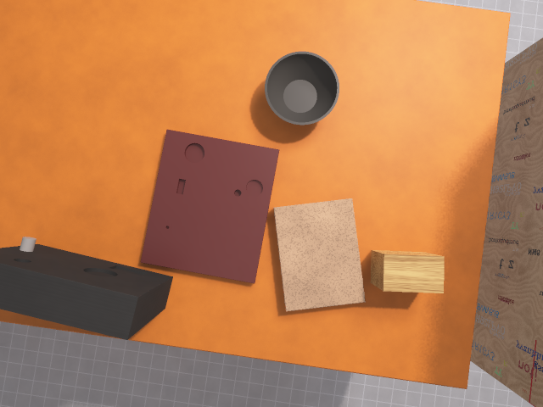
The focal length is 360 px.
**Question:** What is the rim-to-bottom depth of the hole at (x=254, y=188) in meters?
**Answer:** 0.005

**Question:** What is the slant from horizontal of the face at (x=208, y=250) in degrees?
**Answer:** 0

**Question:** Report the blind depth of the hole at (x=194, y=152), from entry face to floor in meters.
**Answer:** 0.006

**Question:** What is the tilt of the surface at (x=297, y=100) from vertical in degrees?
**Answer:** 90

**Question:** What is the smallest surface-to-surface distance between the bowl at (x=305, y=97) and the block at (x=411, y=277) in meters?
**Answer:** 0.200

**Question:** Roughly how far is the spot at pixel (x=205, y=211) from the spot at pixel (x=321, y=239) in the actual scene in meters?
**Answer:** 0.173

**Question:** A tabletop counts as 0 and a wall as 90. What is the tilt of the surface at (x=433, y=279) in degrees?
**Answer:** 0

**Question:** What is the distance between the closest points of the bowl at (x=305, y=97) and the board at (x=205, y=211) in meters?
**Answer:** 0.043

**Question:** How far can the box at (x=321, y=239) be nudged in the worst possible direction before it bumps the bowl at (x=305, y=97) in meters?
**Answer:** 0.111

